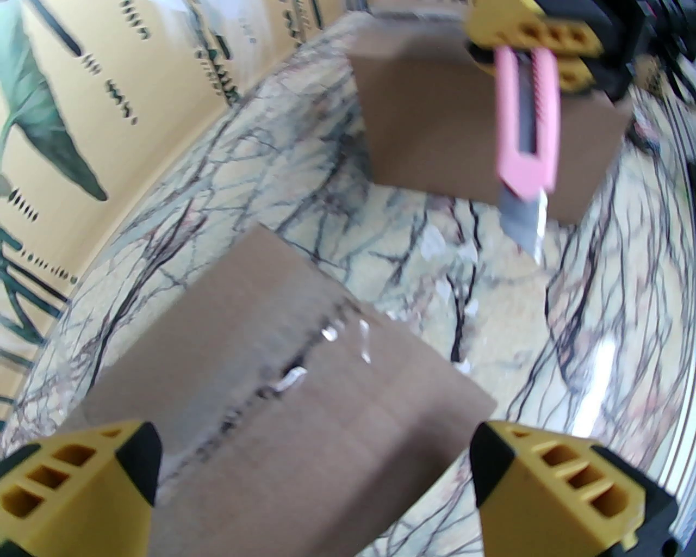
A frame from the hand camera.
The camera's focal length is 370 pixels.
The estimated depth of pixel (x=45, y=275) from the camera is 39.0 cm.
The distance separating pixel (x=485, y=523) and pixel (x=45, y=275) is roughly 53.0 cm.
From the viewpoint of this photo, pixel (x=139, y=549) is 6.5 cm away.
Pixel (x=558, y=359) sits 24.5 cm from the camera.
